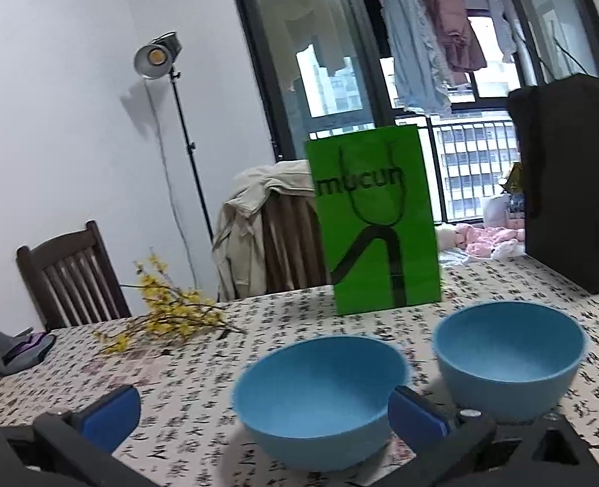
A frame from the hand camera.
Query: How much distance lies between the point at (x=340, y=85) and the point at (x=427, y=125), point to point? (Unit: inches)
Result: It comes to 76.2 in.
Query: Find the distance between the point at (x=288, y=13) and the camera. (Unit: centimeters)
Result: Approximately 202.8 cm.
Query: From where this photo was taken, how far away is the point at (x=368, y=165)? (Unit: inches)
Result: 21.8 in or so.
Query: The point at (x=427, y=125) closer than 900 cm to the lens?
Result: Yep.
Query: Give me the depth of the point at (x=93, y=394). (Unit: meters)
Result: Its depth is about 0.490 m.
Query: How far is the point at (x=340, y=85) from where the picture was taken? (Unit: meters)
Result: It's 2.159 m away.
